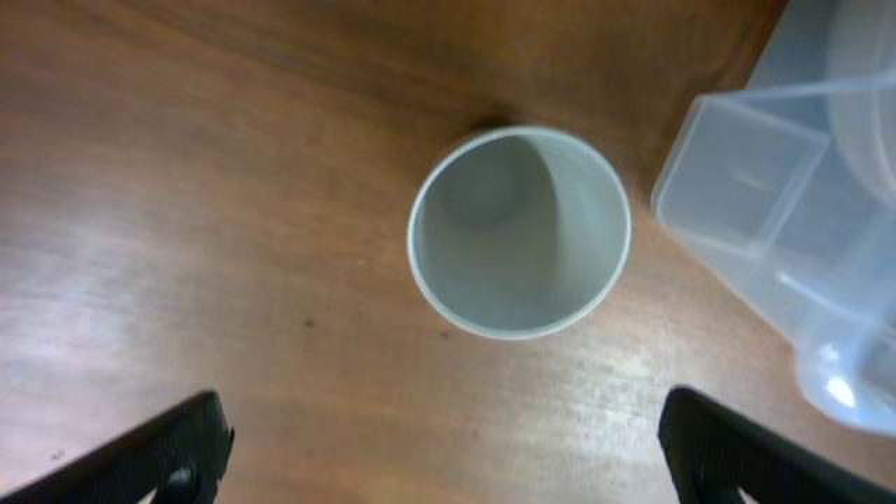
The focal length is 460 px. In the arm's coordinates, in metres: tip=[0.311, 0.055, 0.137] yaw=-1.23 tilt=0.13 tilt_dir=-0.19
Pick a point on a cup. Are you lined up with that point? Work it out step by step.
Cup: at (521, 224)
Spot straight below the gripper: (434, 282)
Error right in the picture ≈ 0.047 m
Error up in the picture ≈ -0.001 m
Picture right, in the arm's axes = (cos(yaw), sin(yaw)) = (cos(-1.23), sin(-1.23)) = (0.334, -0.942)
Picture up, in the arm's axes = (-sin(yaw), cos(yaw)) = (0.942, 0.334)
Move = error right · picture right + error up · picture up = 0.047 · (0.334, -0.942) + (-0.001) · (0.942, 0.334) = (0.015, -0.045) m
New position = tip + move = (0.311, 0.055) + (0.015, -0.045) = (0.326, 0.010) m
Distance to move = √(0.015² + (-0.045)²) = 0.047 m
Lined up (within 0.02 m)? 0.047 ≥ 0.02, so no
